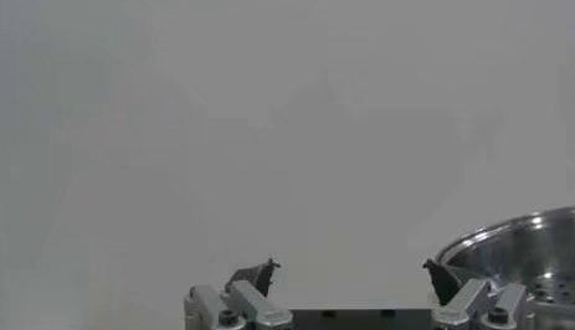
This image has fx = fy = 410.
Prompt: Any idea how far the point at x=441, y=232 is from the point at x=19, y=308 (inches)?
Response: 27.6

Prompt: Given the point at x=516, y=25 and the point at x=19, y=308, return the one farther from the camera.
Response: point at x=19, y=308

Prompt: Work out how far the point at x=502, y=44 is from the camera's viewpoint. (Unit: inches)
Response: 24.1

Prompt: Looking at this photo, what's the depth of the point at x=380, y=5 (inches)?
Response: 24.8

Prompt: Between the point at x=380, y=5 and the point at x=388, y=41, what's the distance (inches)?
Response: 2.2

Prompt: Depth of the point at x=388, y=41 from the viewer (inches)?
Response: 24.9

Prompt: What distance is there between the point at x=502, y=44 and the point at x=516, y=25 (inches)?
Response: 1.4

